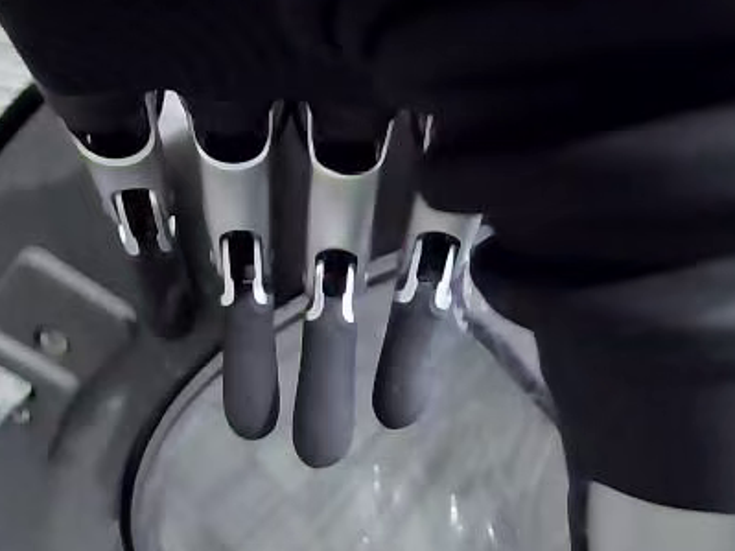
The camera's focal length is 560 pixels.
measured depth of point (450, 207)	7.2 cm
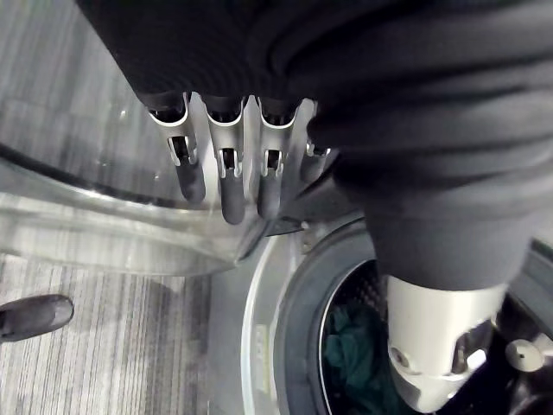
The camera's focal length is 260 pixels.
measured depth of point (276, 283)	43.3 cm
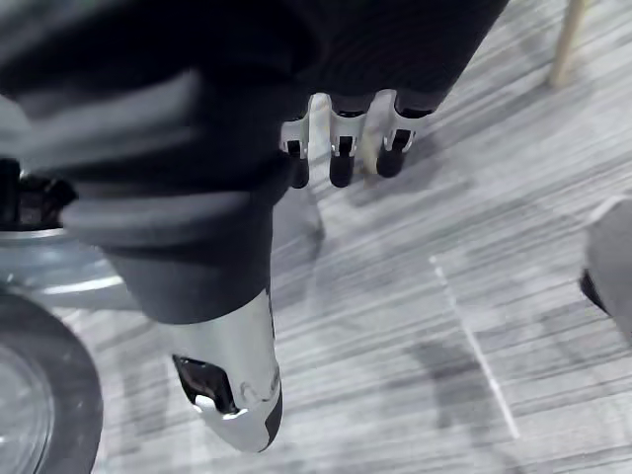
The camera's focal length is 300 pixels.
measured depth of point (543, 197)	49.5 cm
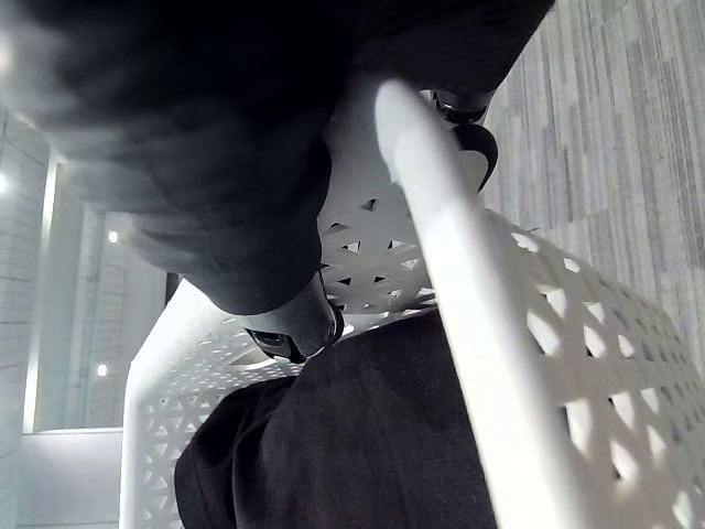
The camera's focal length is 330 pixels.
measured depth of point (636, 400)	7.9 cm
